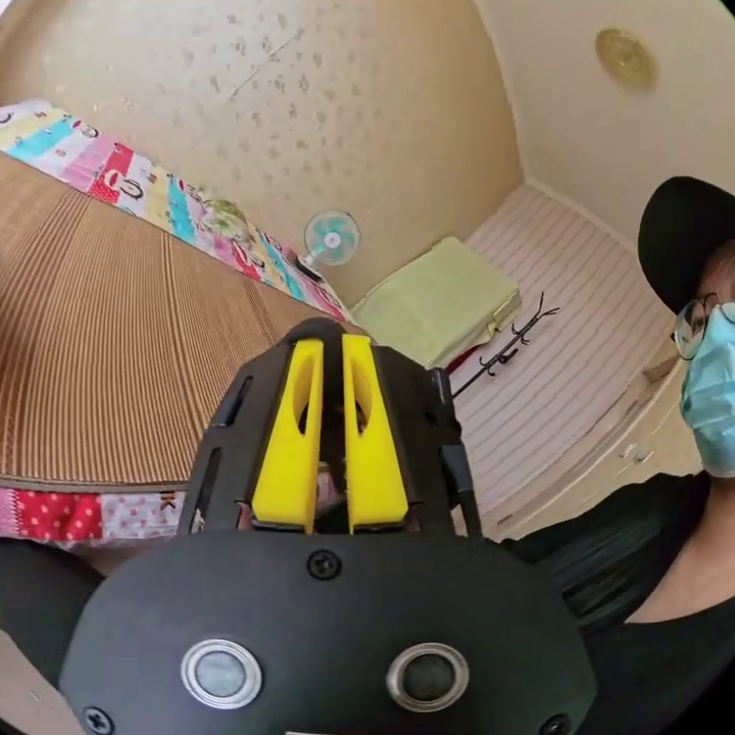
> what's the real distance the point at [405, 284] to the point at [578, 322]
Around 1.75 meters
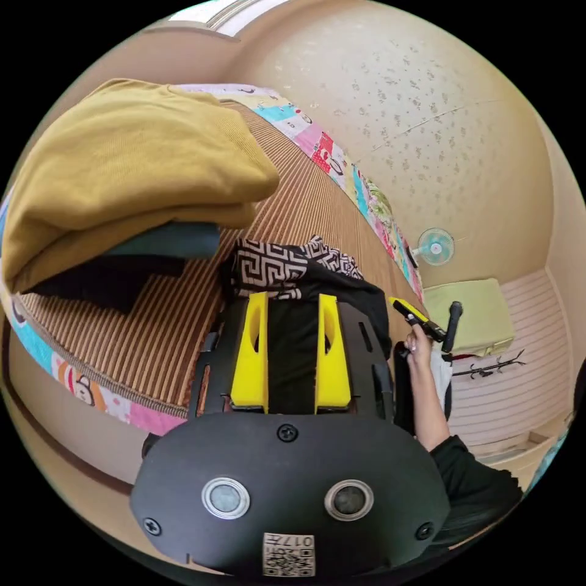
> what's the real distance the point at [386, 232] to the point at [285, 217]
Around 1.01 meters
